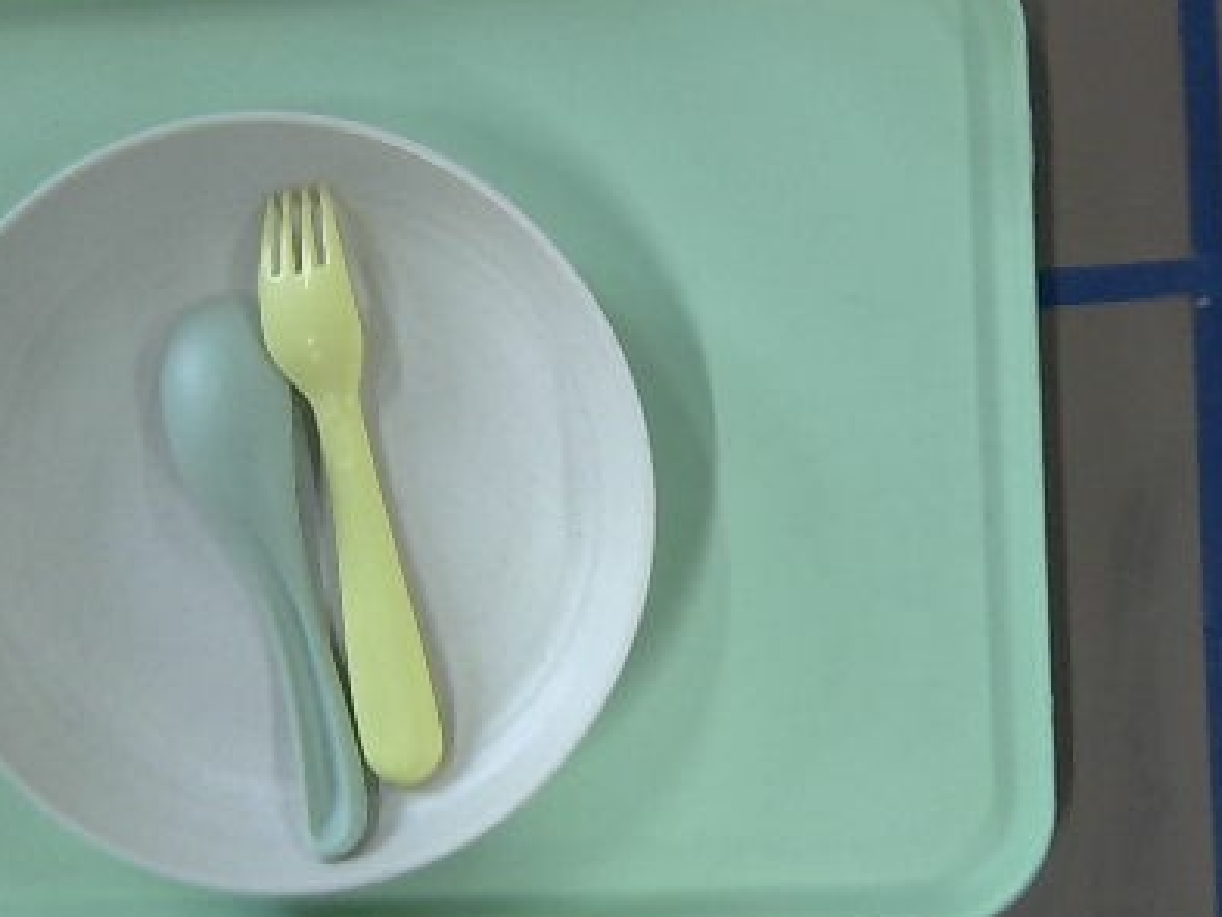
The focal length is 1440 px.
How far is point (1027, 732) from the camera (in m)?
0.389
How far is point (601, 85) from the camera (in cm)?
38.9
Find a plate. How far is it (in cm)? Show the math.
Position in the image: (85, 620)
Edge pixels: (273, 116), (273, 893)
Apparent size = 893 − 116 = 777 px
Physical size ≈ 20.6 cm
Depth = focal length × physical size / apparent size = 1440 × 20.6 / 777 = 38.2 cm
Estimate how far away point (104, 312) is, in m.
0.398
